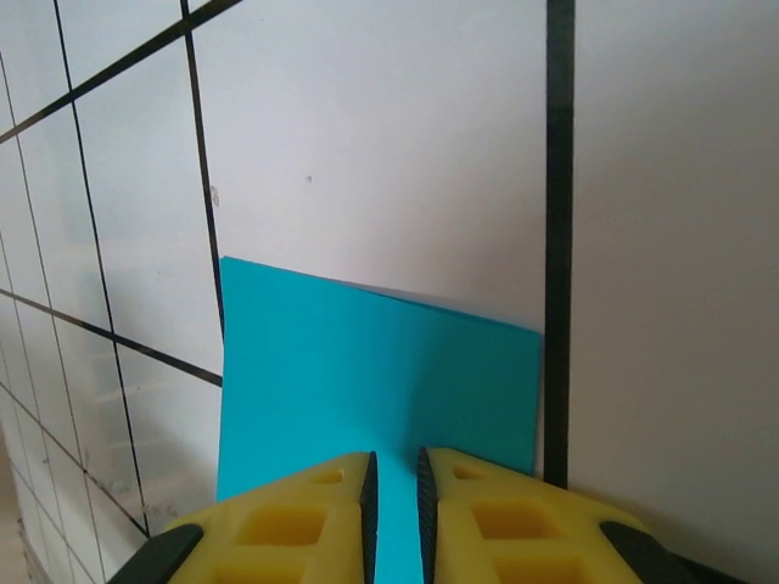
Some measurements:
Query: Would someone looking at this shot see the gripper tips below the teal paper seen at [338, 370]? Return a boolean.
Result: true
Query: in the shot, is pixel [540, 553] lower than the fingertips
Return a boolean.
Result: true
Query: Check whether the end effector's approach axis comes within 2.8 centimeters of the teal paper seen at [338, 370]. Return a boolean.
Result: true
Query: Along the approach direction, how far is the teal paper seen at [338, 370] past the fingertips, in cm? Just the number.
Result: 2.1
